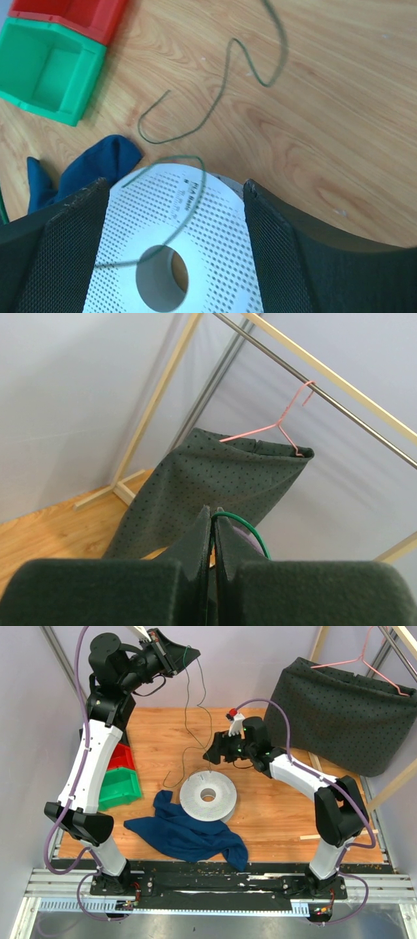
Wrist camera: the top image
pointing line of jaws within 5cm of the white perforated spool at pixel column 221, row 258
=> no
